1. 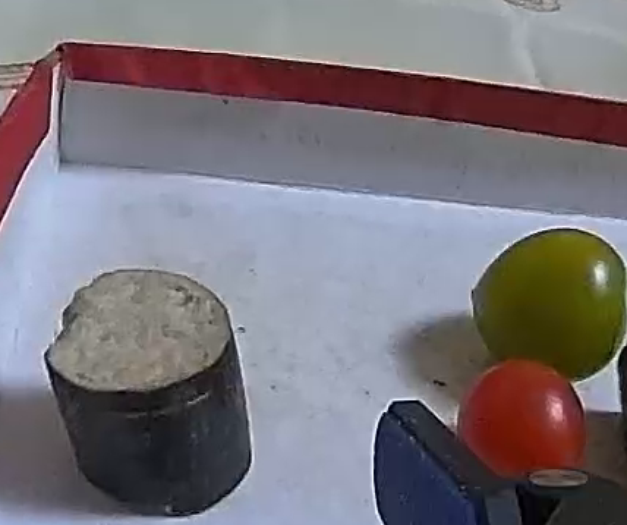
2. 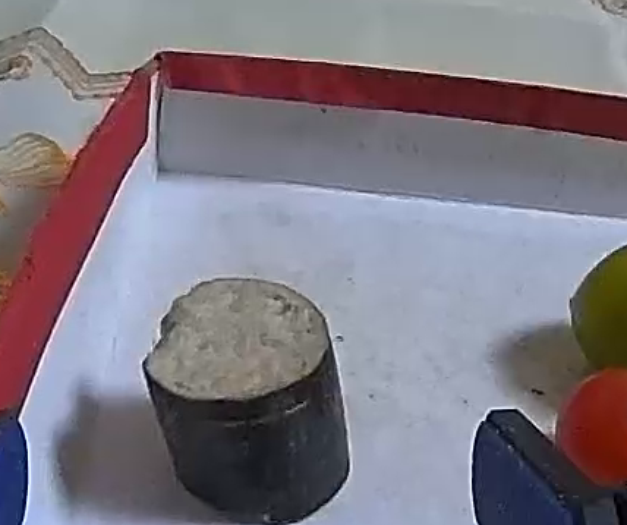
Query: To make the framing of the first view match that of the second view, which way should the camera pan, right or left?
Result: Left
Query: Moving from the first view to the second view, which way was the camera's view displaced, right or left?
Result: Left
